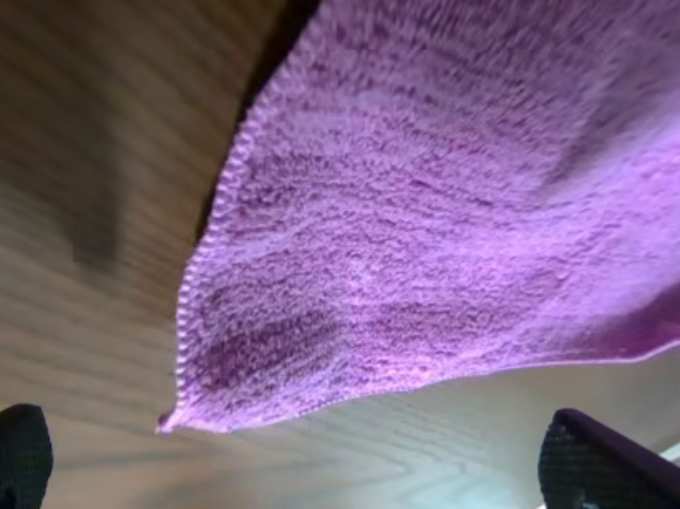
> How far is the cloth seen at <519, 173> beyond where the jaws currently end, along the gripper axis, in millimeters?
52
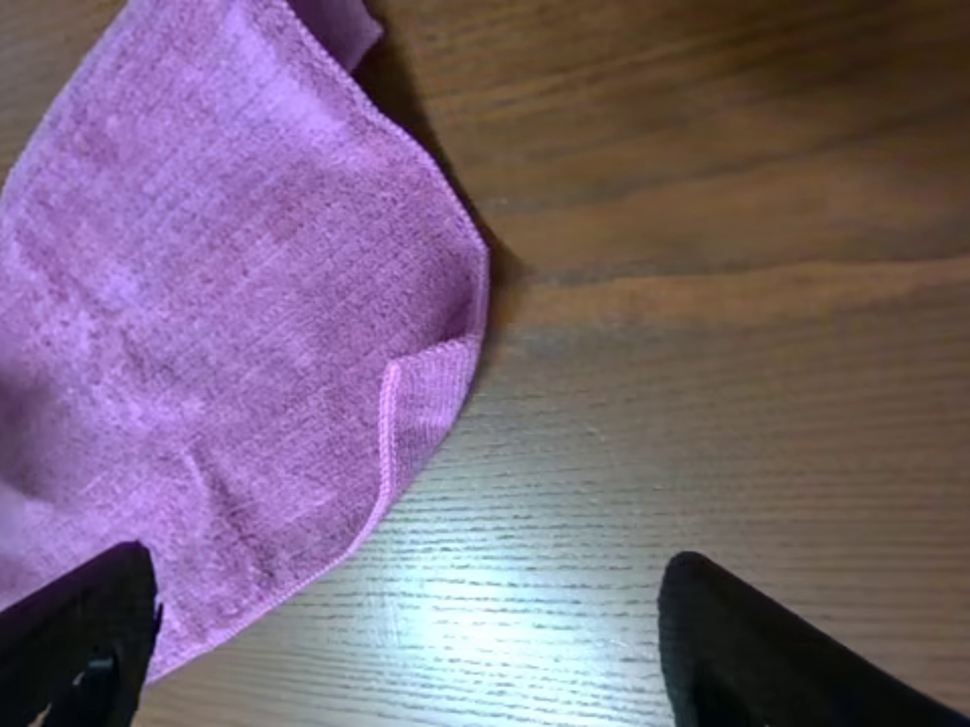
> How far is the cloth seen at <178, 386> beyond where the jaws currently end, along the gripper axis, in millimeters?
168
